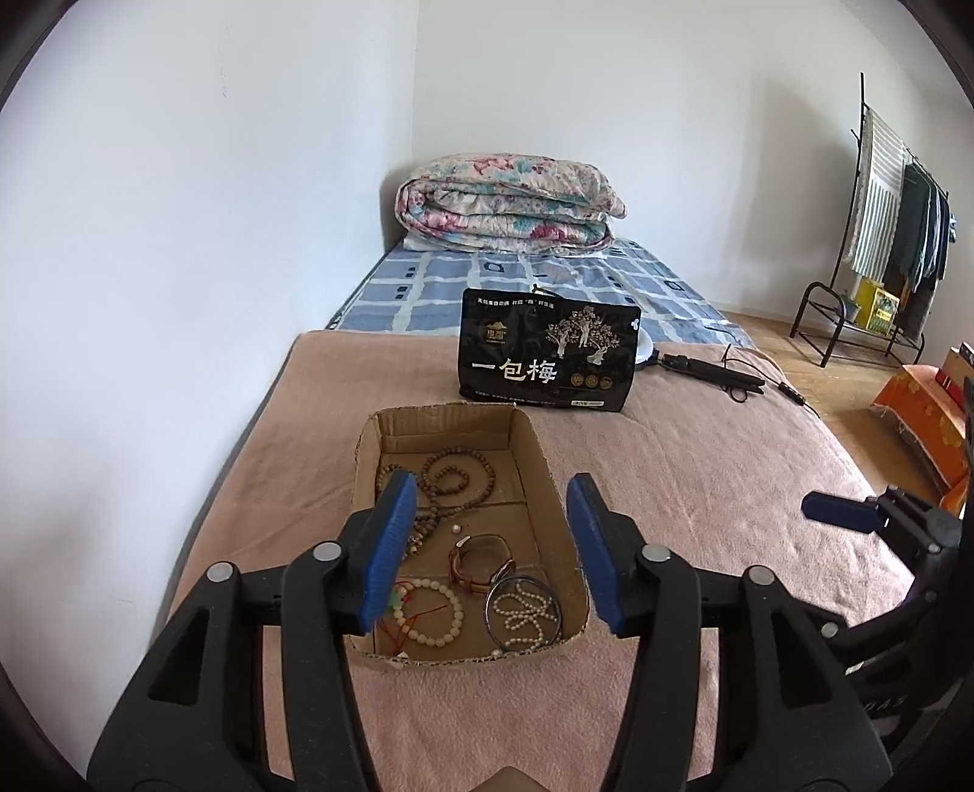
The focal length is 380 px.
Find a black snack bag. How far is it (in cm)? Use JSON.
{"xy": [529, 348], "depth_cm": 48.4}
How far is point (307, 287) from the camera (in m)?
0.620
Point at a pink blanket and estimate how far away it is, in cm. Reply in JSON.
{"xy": [711, 477], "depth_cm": 40.7}
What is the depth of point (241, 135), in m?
0.324
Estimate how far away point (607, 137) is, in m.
1.341
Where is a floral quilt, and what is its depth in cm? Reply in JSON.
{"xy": [461, 201], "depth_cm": 106.6}
